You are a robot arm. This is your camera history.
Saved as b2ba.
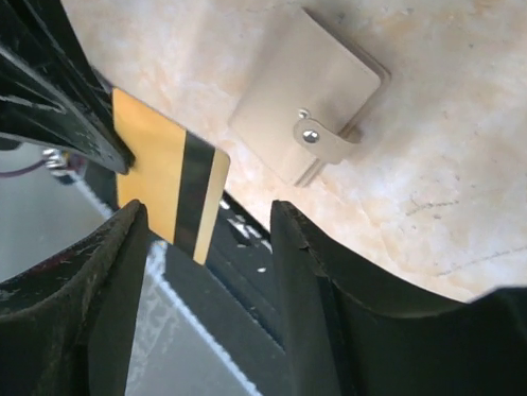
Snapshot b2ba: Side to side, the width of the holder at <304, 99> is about 9.1 centimetres.
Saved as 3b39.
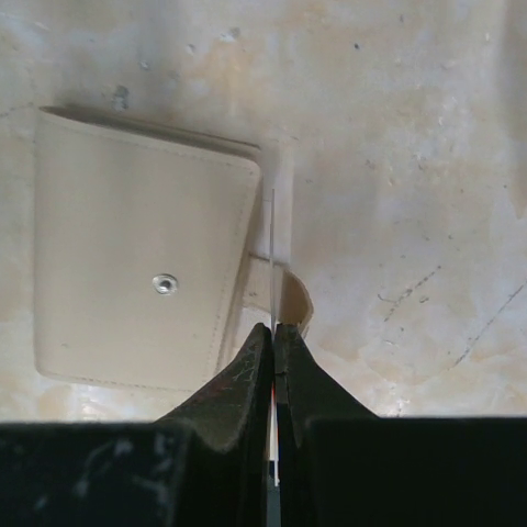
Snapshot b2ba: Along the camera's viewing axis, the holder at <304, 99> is 30.8 centimetres out.
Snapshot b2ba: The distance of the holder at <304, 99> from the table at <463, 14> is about 10.5 centimetres.
